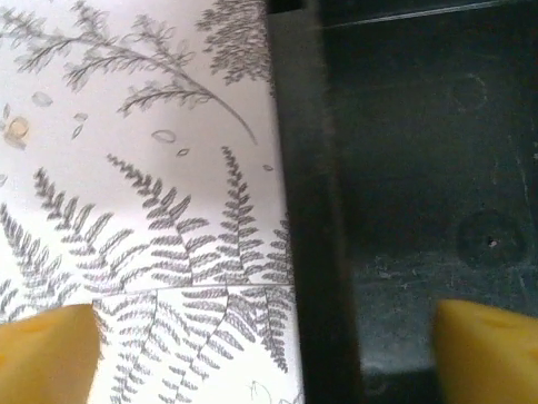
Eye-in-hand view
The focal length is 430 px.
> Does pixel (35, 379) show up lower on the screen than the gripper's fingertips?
yes
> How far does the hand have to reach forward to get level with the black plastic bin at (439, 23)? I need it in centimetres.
8.1 centimetres
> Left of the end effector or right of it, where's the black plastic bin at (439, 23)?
right
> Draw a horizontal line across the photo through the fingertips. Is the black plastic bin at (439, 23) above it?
yes
